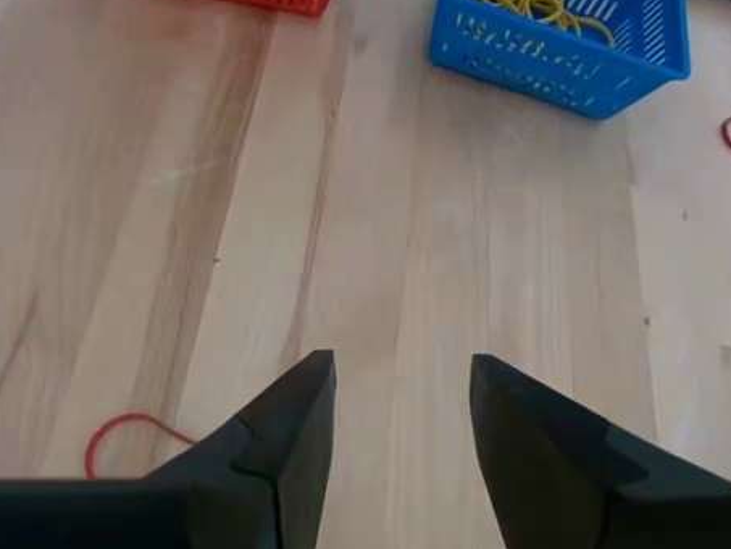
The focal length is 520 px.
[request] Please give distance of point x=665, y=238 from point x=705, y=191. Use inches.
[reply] 2.2 inches
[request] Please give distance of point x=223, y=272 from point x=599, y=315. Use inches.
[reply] 7.9 inches
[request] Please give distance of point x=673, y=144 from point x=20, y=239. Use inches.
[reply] 15.3 inches
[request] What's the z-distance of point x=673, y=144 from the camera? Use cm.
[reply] 35.3 centimeters
